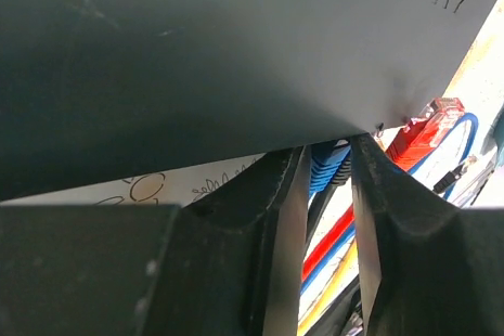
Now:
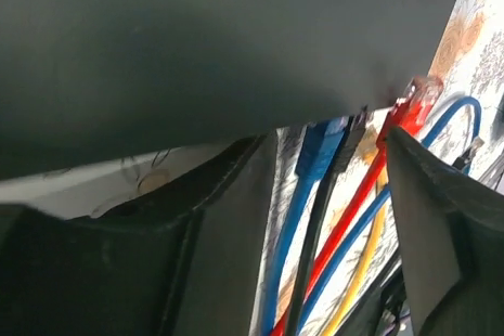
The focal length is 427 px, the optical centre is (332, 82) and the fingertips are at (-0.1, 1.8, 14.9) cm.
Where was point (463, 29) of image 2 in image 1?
[476, 46]
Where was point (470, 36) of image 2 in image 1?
[480, 53]
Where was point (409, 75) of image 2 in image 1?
[427, 94]
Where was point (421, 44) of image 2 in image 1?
[446, 65]
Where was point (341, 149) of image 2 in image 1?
[345, 162]
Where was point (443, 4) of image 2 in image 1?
[473, 25]
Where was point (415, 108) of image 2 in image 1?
[431, 129]
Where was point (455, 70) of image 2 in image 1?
[461, 86]
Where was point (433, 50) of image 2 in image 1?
[453, 70]
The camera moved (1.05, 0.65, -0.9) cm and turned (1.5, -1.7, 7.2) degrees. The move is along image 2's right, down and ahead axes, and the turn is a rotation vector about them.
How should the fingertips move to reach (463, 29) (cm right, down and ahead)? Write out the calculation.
Match in image 1: (476, 46)
Lens distortion: small
Without the rotation = (476, 46) rotated by (-1.5, 1.7, -7.2) degrees = (485, 38)
Parallax in x = 485 - 463 = 22 px
Pixels from centre = 485 - 332 = 153 px
Depth = (focal length * move right - pixels from centre * move ahead) / parallax = (427 * 1.05 - 153 * (-0.9)) / 22 = (448.35 - (-137.7)) / 22 = 586.05 / 22 = 26.6 cm
Right of the camera = (x - centre x) * depth / focal length = (463 - 332) * 26.6 / 427 = 8.2 cm
Down from the camera = (y - centre y) * depth / focal length = (29 - 82) * 26.6 / 427 = -3.3 cm
Offset = (right, down, depth) - fingertips = (8.2, -3.3, 26.6) - (-0.1, 1.8, 14.9) = (8.3, -5.1, 11.7) cm
Would the fingertips close on that exact spot? no
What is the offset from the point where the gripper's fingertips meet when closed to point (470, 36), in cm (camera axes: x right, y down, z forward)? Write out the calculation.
Match in image 1: (480, 53)
Lens distortion: small
Without the rotation = (480, 53) rotated by (-1.5, 1.7, -7.2) degrees = (490, 45)
Parallax in x = 490 - 470 = 20 px
Pixels from centre = 490 - 332 = 158 px
Depth = (focal length * move right - pixels from centre * move ahead) / parallax = (427 * 1.05 - 158 * (-0.9)) / 20 = (448.35 - (-142.2)) / 20 = 590.55 / 20 = 29.5 cm
Right of the camera = (x - centre x) * depth / focal length = (470 - 332) * 29.5 / 427 = 9.5 cm
Down from the camera = (y - centre y) * depth / focal length = (36 - 82) * 29.5 / 427 = -3.2 cm
Offset = (right, down, depth) - fingertips = (9.5, -3.2, 29.5) - (-0.1, 1.8, 14.9) = (9.6, -5.0, 14.6) cm
Would the fingertips close on that exact spot? no
